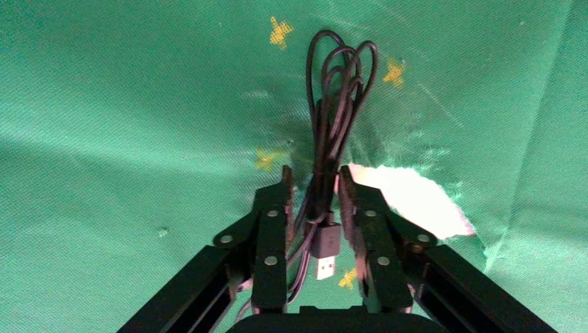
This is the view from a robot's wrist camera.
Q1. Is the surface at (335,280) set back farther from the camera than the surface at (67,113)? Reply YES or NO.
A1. YES.

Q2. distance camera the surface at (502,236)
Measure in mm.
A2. 184

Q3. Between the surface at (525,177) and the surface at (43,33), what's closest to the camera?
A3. surface at (43,33)

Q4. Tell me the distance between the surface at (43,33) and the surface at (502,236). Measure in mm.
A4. 273

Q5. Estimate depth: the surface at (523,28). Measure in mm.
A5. 163

